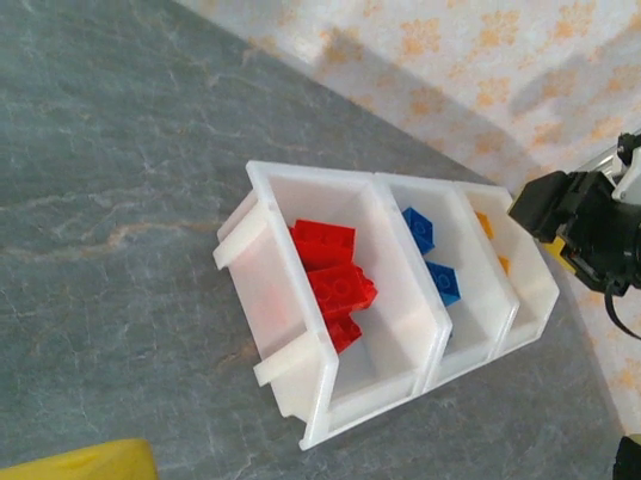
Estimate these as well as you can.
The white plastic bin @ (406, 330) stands 8.0 cm high.
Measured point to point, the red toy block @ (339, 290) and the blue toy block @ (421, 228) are 13.7 cm apart.
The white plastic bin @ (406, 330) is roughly 13.4 cm across.
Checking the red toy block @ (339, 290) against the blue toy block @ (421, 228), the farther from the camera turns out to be the blue toy block.
